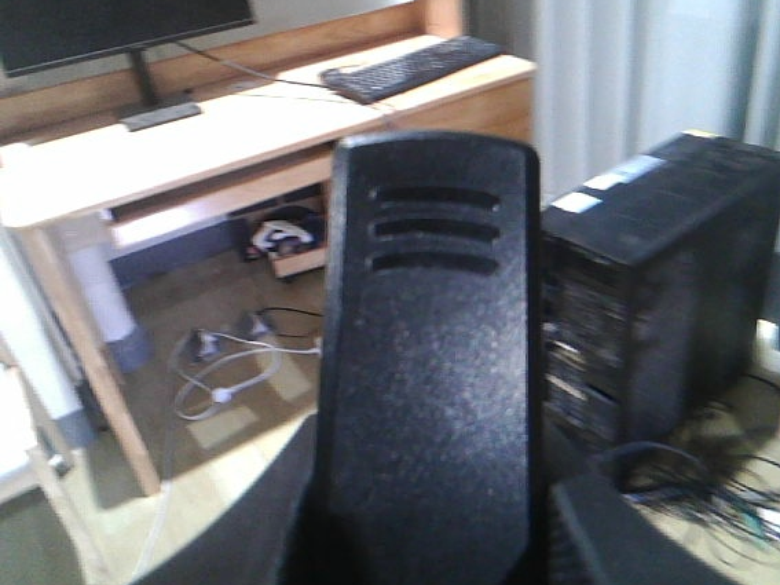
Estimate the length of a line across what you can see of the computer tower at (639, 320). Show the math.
True size ≈ 66.9 cm
Edges: (613, 446), (679, 135)
Size in the image = √((679 − 613)² + (446 − 135)²) = 318 px
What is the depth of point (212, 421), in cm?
170.0
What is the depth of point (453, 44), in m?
1.653
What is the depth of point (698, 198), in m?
1.249
